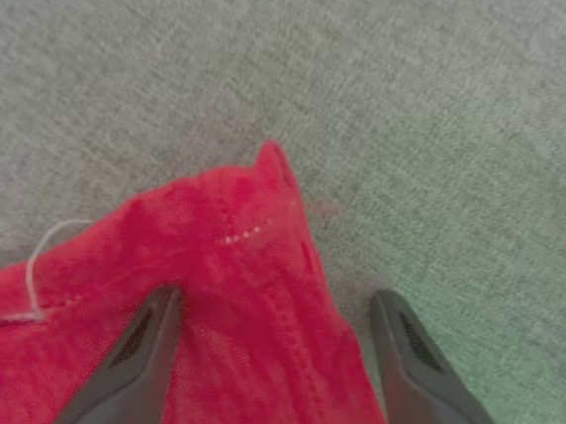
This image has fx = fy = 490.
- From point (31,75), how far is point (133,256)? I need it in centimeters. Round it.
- 5 centimeters.
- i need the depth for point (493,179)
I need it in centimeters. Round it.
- 12 centimeters.
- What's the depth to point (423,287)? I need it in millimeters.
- 120 millimeters.
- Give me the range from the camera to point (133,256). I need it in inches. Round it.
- 4 inches.
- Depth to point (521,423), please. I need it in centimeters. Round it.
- 12 centimeters.
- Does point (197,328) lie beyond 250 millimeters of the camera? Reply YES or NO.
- NO.
